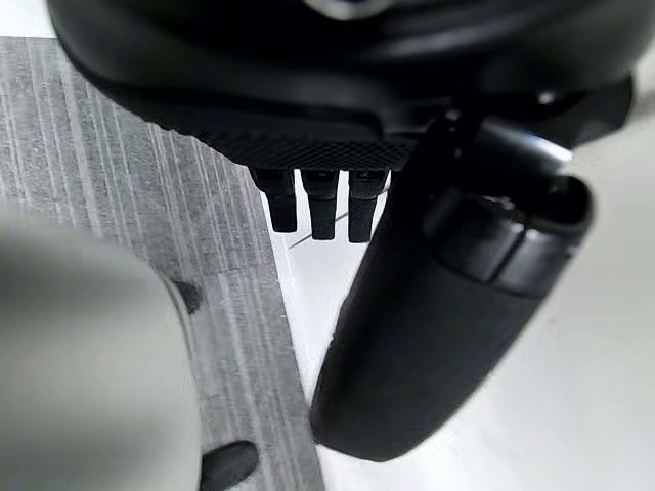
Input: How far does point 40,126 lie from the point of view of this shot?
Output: approximately 475mm
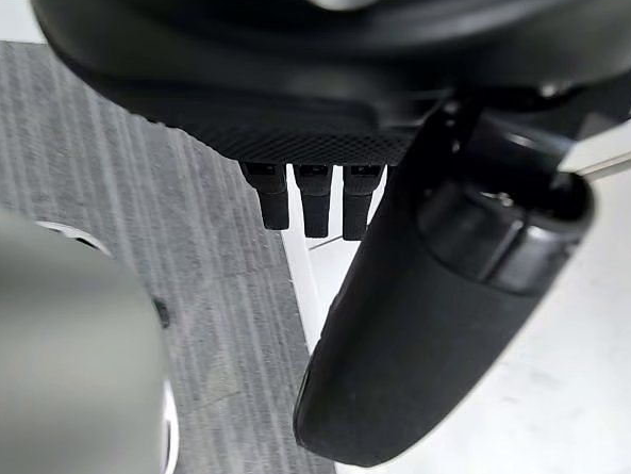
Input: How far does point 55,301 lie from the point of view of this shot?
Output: approximately 142mm
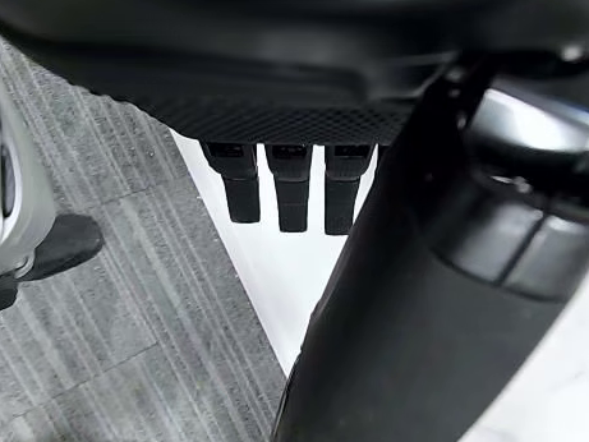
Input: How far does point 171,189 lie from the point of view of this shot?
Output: approximately 597mm
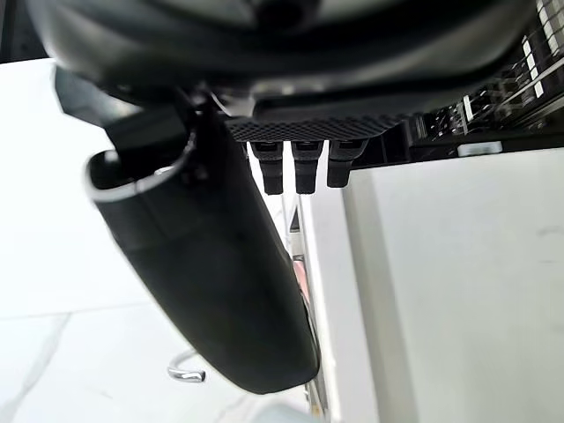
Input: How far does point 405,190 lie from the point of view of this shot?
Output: approximately 327mm
